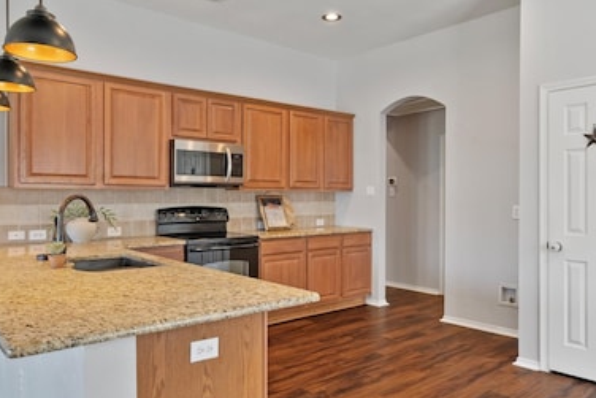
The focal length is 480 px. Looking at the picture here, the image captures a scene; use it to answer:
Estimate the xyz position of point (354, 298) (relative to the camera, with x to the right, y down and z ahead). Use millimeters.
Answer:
(649, 1143, 5453)

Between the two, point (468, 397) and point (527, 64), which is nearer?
point (468, 397)

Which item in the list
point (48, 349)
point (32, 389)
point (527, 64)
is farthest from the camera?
point (527, 64)

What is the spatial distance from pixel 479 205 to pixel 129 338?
12.6 ft

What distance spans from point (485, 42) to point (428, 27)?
2.05 ft

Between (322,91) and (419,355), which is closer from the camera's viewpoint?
(419,355)

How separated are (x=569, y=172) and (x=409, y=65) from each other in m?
2.40

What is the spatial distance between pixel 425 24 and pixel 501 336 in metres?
3.10

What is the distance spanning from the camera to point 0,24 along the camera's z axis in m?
3.72

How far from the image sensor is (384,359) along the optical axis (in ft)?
12.2

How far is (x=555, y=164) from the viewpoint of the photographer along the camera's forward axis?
340cm

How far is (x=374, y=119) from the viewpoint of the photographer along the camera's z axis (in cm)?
561

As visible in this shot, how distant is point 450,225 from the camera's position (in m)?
4.82

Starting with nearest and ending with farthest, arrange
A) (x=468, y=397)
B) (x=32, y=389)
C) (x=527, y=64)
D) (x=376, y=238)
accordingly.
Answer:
1. (x=32, y=389)
2. (x=468, y=397)
3. (x=527, y=64)
4. (x=376, y=238)

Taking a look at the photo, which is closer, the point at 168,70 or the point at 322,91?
the point at 168,70

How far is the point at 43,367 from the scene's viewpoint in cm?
191

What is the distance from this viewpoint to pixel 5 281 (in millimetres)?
2052

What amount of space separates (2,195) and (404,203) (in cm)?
484

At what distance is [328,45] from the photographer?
5.45 meters

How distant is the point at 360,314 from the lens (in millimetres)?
5129

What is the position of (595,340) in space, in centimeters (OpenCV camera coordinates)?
(202, 96, 321)

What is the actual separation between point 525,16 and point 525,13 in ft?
0.08

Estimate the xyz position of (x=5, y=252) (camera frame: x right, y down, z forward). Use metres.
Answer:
(-1.87, 0.34, 3.08)
